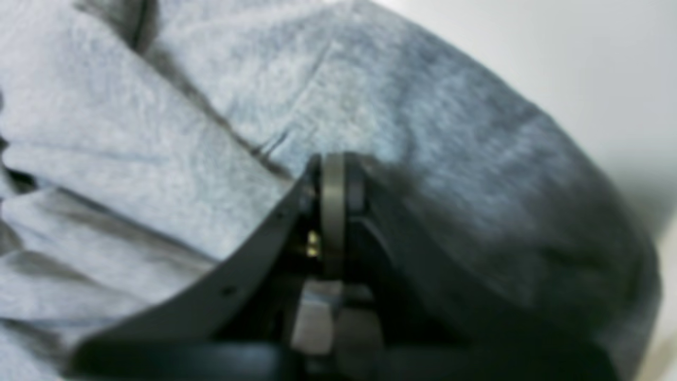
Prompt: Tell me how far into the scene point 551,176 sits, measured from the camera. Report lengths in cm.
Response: Approximately 11.0 cm.

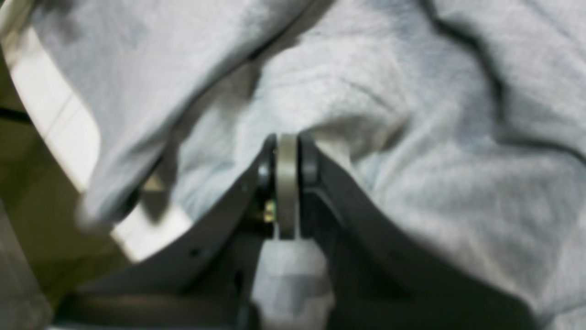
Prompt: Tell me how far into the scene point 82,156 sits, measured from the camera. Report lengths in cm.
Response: Approximately 22.2 cm.

